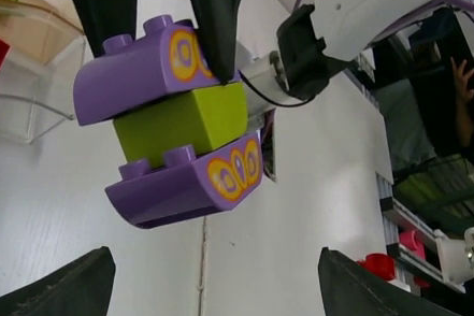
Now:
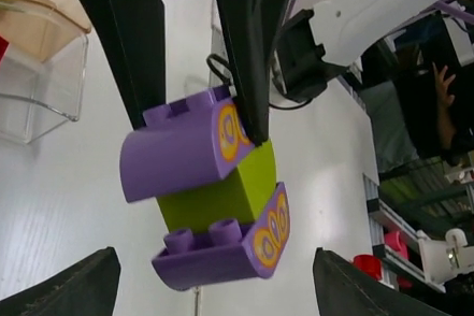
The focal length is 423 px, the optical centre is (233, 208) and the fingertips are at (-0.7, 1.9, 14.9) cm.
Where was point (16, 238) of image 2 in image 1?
[18, 234]
